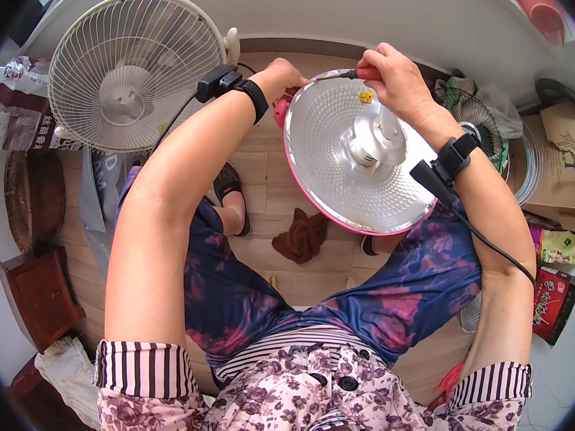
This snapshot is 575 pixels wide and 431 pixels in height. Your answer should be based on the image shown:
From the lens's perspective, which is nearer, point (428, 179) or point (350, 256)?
point (428, 179)

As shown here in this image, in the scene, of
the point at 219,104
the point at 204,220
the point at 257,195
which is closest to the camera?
the point at 219,104

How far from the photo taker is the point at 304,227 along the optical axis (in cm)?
66.7

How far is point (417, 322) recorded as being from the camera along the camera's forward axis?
0.278m

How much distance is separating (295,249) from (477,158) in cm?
56.9

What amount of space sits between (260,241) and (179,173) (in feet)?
1.863

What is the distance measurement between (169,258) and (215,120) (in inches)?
5.56

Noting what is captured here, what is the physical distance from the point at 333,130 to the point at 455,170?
27.4cm

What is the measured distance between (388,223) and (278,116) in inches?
10.89

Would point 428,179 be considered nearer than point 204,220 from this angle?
Yes

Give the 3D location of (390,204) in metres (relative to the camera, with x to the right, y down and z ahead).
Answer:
(0.201, -0.021, 0.402)

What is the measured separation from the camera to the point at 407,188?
40.9 cm

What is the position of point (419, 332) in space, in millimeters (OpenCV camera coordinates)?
(220, 199, 285)

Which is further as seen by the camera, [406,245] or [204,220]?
[406,245]

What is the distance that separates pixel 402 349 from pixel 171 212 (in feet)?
1.429

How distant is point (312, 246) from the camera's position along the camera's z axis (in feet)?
2.259

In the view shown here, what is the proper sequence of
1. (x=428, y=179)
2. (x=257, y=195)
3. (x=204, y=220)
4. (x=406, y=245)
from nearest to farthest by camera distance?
(x=428, y=179), (x=204, y=220), (x=406, y=245), (x=257, y=195)

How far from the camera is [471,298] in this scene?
23.4cm

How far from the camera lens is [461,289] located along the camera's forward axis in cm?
23.2

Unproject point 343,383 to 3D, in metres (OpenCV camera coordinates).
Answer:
(0.063, 0.194, 0.196)

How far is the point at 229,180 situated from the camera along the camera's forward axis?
64.4 cm

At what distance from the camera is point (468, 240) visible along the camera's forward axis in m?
0.231

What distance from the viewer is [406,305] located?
307 millimetres
